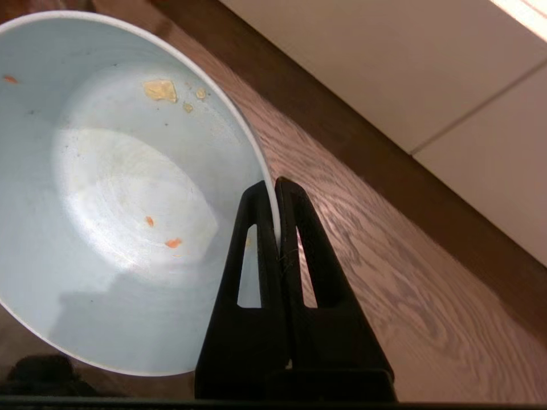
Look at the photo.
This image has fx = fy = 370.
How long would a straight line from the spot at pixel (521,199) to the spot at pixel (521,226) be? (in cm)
About 6.9 centimeters
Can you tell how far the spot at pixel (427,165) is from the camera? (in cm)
About 61.4 centimeters
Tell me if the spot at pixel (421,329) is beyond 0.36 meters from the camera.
Yes
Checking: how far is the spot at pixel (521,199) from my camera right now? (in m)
About 0.522 meters
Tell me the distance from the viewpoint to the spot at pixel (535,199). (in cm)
About 50.3 centimeters
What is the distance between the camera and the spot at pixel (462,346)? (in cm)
About 69.0 centimeters
